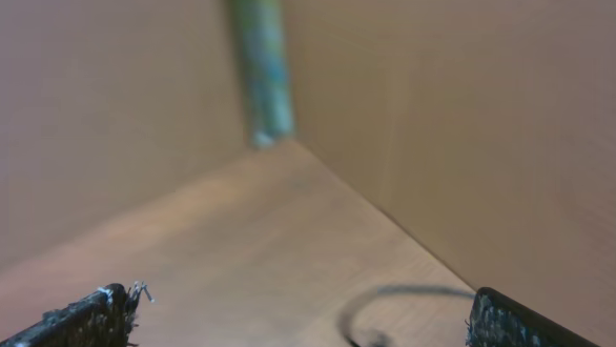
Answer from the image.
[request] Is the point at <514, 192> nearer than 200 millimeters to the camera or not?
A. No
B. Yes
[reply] A. No
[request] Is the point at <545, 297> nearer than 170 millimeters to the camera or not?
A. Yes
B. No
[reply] B. No
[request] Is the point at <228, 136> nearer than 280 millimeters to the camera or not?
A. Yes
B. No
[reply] B. No
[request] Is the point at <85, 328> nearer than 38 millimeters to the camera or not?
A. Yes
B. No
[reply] B. No
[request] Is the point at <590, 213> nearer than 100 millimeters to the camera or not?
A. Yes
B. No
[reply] B. No
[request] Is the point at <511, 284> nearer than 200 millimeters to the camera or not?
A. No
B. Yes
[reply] A. No
